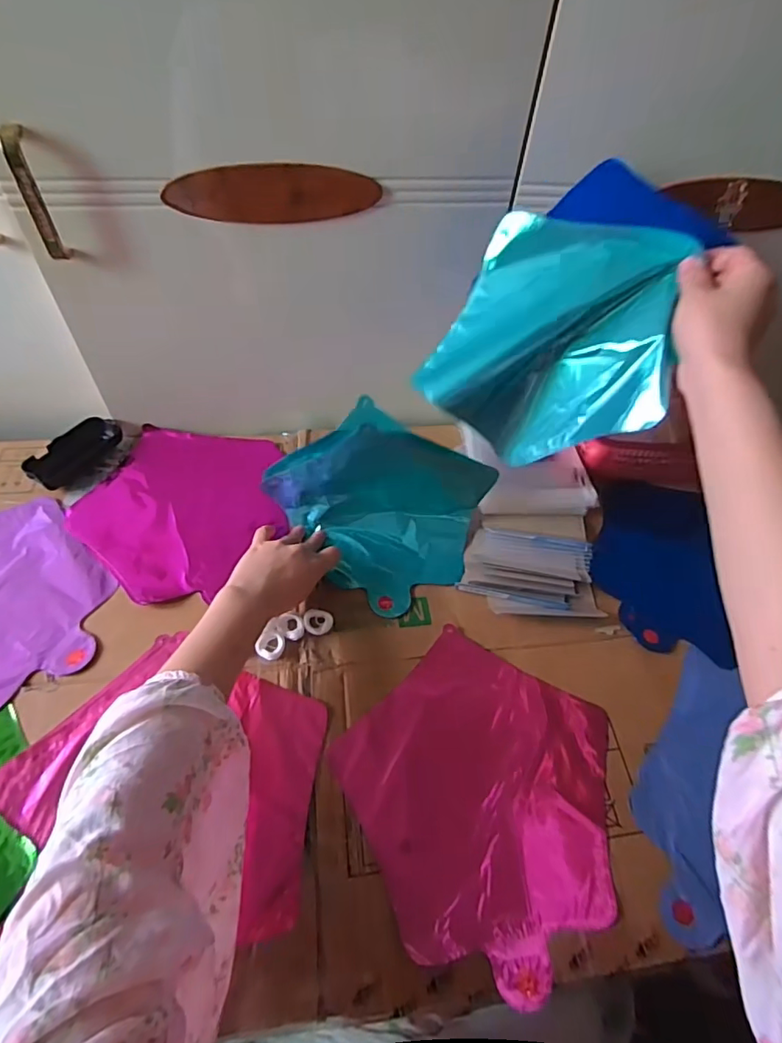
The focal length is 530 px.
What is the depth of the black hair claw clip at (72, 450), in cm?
62.2
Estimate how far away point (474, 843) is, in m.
0.435
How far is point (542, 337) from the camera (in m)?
0.425
